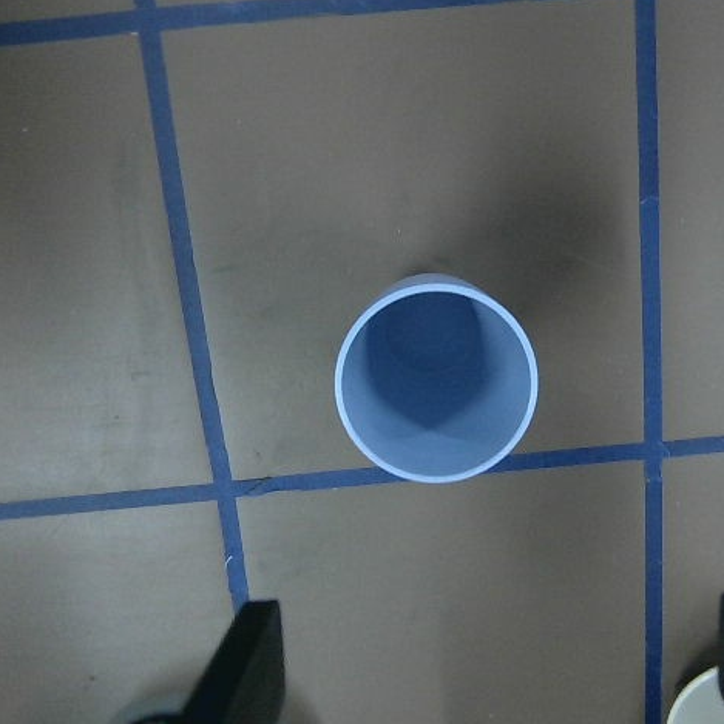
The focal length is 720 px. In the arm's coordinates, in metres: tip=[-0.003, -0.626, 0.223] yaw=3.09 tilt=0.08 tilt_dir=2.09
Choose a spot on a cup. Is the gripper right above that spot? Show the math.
Cup: pixel (437, 378)
Going straight down, the gripper lands at: (451, 403)
Error right in the image ≈ -0.005 m
Error up in the image ≈ 0.006 m
Image right, in the arm's axes = (cos(yaw), sin(yaw)) = (cos(3.09), sin(3.09)) = (-0.999, 0.052)
Image up, in the arm's axes = (-sin(yaw), cos(yaw)) = (-0.052, -0.999)
Move = error right · image right + error up · image up = -0.005 · (-0.999, 0.052) + 0.006 · (-0.052, -0.999) = (0.005, -0.006) m
Goal = tip + move = (-0.003, -0.626) + (0.005, -0.006) = (0.002, -0.632) m
Length of the move = √(0.005² + (-0.006)²) = 0.008 m
Lined up (within 0.02 m)? 0.008 < 0.02, so yes
